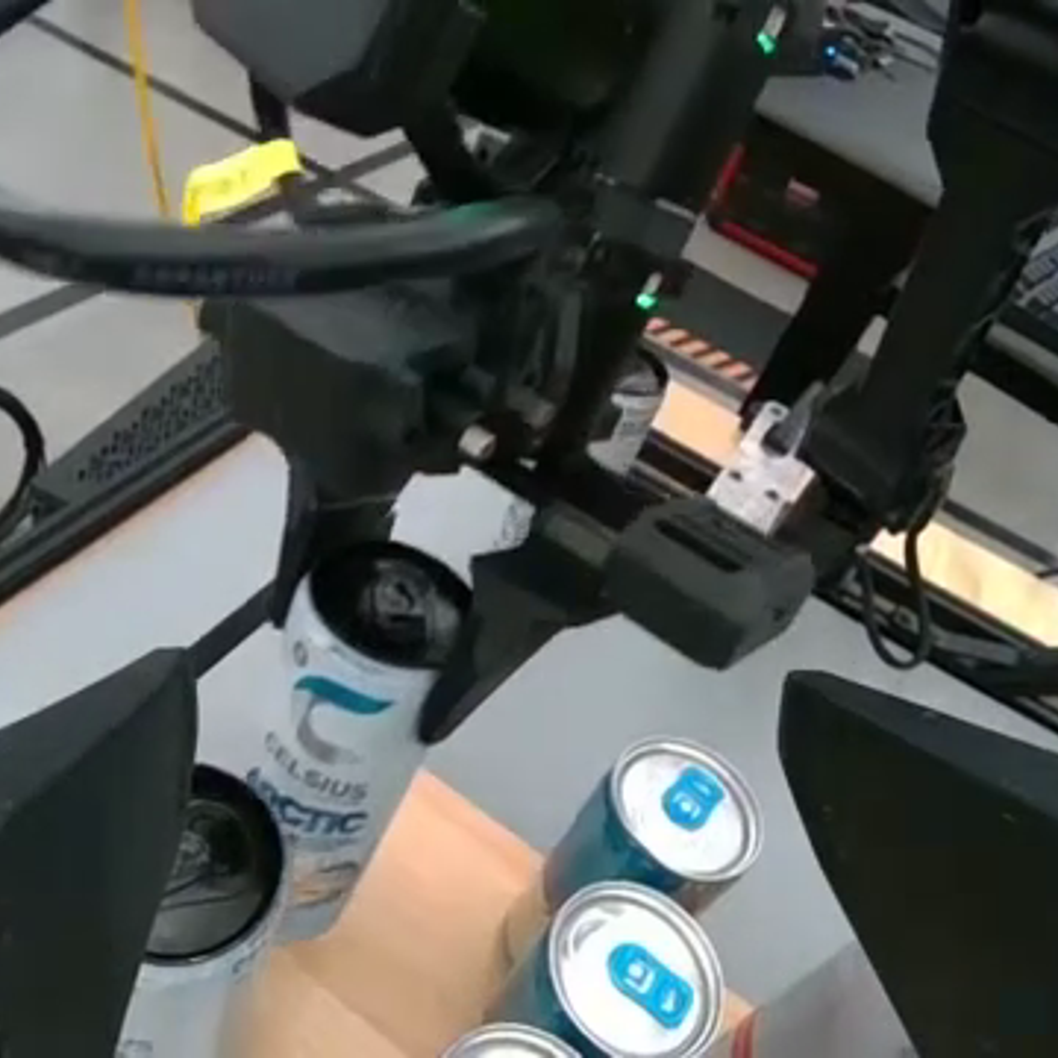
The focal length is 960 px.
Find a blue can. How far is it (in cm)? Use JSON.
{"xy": [665, 827], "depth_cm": 30.7}
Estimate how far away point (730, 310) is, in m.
2.72
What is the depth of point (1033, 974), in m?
0.07
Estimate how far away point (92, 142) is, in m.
2.65
